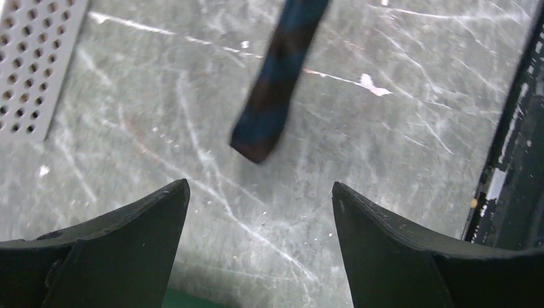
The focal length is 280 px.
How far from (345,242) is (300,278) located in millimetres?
177

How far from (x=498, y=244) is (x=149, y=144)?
14.02 inches

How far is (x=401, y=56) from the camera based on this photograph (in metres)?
0.266

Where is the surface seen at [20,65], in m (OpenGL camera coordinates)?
(-0.227, 0.082, -0.248)

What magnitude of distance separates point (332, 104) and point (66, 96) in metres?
0.286

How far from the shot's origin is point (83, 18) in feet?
0.962

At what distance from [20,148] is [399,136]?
405mm

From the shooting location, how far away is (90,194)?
297mm

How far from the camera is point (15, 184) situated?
30.5cm

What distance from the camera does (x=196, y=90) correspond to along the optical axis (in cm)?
28.6

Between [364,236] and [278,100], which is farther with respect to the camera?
[278,100]

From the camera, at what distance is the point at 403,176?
0.267 meters

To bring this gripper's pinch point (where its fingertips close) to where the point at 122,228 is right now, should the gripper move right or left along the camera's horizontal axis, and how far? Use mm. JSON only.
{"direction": "left", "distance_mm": 39}

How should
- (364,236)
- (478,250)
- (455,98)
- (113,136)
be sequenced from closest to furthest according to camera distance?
(478,250)
(364,236)
(455,98)
(113,136)

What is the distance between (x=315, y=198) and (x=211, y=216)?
0.108 metres

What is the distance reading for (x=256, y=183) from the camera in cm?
28.1

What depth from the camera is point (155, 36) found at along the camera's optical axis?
290 mm

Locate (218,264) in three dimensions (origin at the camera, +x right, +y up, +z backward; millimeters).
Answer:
(-54, -112, -285)

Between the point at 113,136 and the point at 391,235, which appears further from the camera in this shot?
the point at 113,136

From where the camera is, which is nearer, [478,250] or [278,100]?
[478,250]

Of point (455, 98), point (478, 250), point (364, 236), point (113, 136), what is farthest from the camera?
point (113, 136)

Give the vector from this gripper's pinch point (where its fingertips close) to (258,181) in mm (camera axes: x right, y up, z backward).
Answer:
(-6, -8, -131)

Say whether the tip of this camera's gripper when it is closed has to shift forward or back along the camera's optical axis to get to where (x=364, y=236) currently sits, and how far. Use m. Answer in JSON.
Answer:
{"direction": "back", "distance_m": 0.052}

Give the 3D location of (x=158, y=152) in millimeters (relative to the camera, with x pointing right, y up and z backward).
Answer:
(-118, 3, -290)

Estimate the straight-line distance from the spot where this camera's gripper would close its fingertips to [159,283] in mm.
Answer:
64

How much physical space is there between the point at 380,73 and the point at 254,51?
0.127 meters

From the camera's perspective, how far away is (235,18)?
0.924 feet
